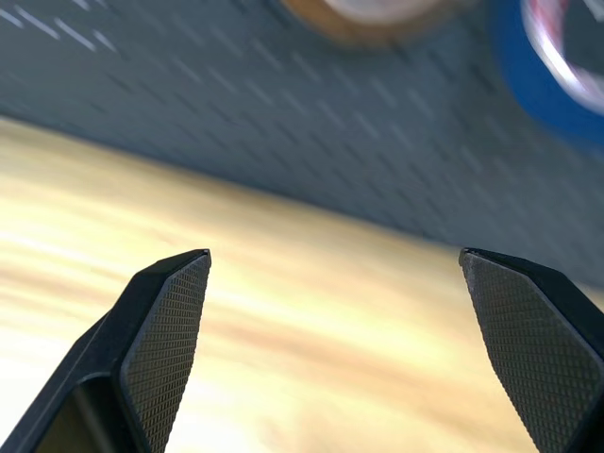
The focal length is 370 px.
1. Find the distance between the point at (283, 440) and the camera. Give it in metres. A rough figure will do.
Somewhere near 0.19 m.
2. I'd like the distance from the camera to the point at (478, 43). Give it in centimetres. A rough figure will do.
Approximately 19 cm.
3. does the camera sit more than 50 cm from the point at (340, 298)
No.
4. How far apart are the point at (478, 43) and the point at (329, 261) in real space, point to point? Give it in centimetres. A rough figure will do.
16 cm or so.
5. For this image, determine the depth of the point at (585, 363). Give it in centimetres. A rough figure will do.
6 cm, roughly.
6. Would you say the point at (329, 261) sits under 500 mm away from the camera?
Yes.
